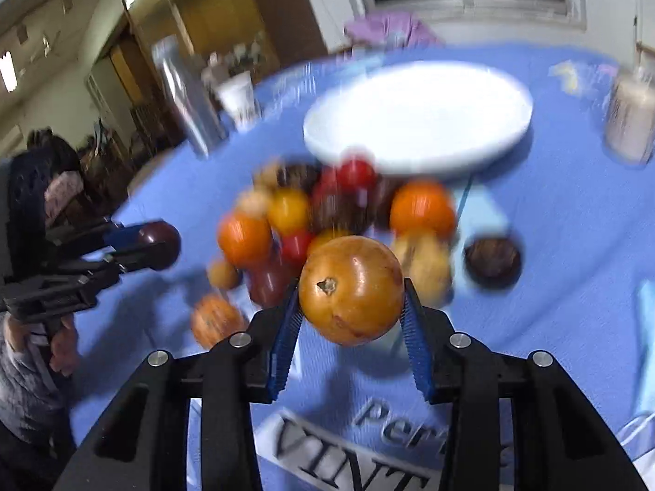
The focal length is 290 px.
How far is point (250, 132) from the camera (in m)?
0.461
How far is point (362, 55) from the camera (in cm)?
60.2
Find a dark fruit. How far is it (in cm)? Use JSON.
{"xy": [492, 260], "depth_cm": 15.4}
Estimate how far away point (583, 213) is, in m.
0.173
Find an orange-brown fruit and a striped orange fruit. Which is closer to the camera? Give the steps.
Orange-brown fruit: at (350, 309), depth: about 9.7 cm
Striped orange fruit: at (216, 320), depth: about 16.9 cm
Depths: 9.7 < 16.9
Answer: orange-brown fruit
